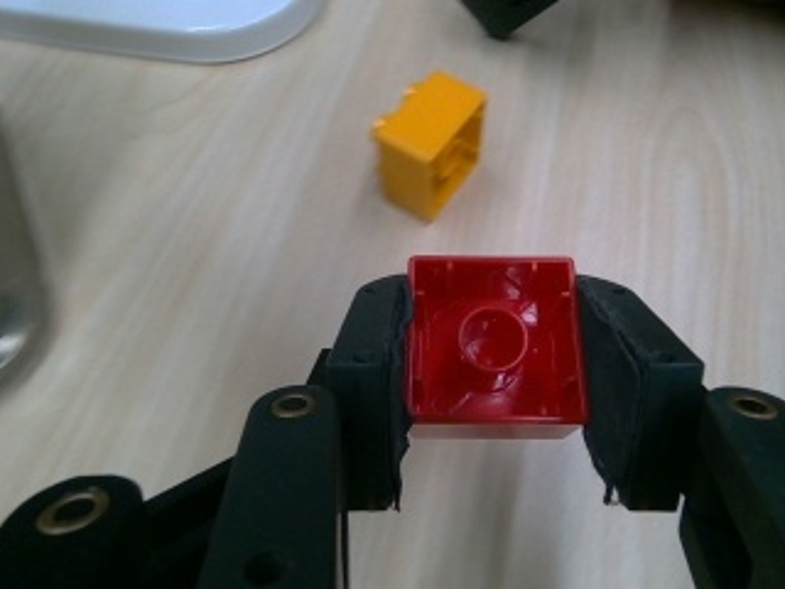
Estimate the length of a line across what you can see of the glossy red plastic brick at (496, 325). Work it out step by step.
Real span ≈ 3.2 cm
Endpoints: (494, 435), (498, 258)
Span in pixels = √((498 - 494)² + (435 - 258)²) = 177 px
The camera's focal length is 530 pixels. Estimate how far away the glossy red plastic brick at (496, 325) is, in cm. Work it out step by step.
Depth = focal length · real span / span in pixels = 530 · 3.2 / 177 = 9.6 cm
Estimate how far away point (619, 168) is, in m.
0.187
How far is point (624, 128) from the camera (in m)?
0.196
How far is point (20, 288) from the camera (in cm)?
16.2
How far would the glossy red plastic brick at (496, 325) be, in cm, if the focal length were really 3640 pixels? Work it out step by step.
Depth = focal length · real span / span in pixels = 3640 · 3.2 / 177 = 65.8 cm
